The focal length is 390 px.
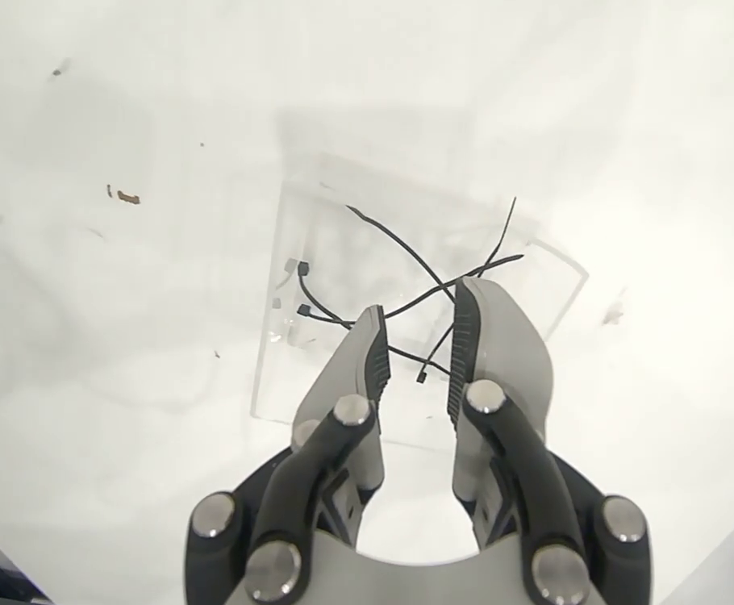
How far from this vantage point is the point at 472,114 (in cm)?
12.3

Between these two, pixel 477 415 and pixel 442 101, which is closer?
pixel 477 415

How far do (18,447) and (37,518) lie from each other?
0.086 metres

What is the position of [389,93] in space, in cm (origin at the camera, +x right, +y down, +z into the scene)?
(0.8, -6.6, 12.2)

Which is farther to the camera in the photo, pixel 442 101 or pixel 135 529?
pixel 135 529

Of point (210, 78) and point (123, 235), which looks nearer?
point (210, 78)

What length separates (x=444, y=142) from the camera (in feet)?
0.420

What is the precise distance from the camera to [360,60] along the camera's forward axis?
11.7 centimetres

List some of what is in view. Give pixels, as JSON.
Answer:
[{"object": "clear tray", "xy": [305, 378]}, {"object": "black zip ties", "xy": [421, 262]}]

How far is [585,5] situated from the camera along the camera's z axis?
0.342 ft

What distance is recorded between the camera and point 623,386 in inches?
7.08

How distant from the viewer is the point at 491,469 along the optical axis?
0.075m

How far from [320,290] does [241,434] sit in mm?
104

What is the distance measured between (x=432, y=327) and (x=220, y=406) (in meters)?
0.117

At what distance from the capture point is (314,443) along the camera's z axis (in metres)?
0.080

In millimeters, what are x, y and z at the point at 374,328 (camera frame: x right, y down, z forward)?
(3, 8, 113)

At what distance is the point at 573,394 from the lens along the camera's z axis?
18.4 centimetres

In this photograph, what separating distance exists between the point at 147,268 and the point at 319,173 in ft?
0.269
